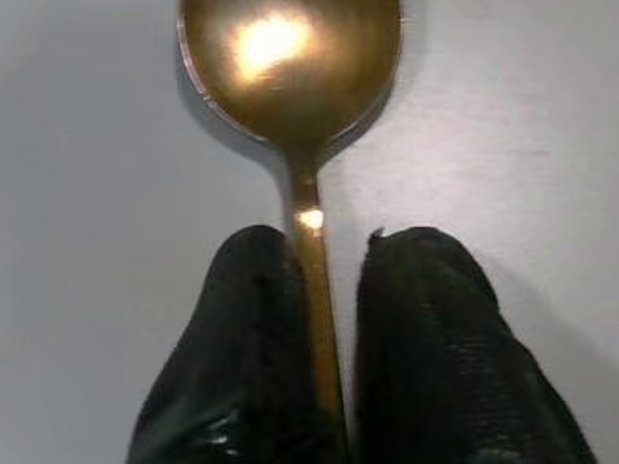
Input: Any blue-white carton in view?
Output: No
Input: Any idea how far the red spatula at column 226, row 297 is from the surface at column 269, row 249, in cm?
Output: No red spatula in this image
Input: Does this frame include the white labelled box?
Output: No
